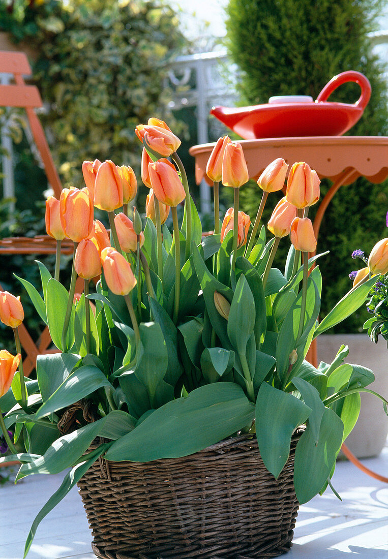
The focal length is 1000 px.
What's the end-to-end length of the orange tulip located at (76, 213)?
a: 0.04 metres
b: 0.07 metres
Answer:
b: 0.07 metres
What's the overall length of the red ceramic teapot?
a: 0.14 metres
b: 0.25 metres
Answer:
b: 0.25 metres
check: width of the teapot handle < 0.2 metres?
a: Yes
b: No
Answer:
a: Yes
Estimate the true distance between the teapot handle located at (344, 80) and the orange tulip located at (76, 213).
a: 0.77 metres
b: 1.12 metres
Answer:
a: 0.77 metres
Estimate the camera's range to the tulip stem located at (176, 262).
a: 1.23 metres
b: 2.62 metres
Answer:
a: 1.23 metres
